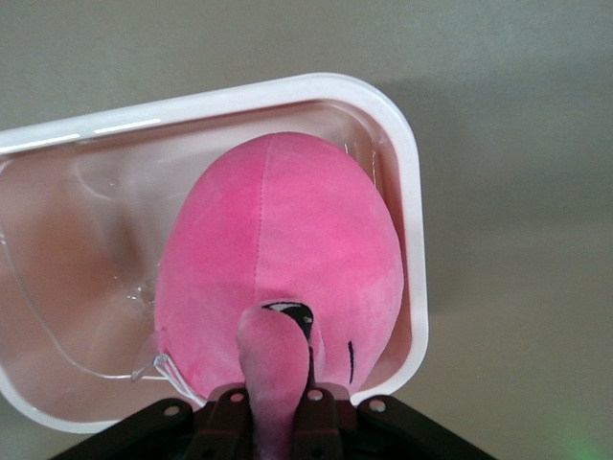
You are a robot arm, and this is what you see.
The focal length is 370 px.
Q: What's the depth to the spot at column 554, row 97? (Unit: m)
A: Roughly 0.336 metres.
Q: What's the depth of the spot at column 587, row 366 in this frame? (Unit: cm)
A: Roughly 44.2 centimetres.
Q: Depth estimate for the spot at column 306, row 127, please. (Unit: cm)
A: Roughly 34.4 centimetres.
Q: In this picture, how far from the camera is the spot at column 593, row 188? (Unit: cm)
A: Roughly 36.5 centimetres.
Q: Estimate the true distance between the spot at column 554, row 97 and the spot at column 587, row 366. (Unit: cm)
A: Roughly 32.4 centimetres.
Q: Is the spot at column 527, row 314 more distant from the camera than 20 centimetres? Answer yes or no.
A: Yes.
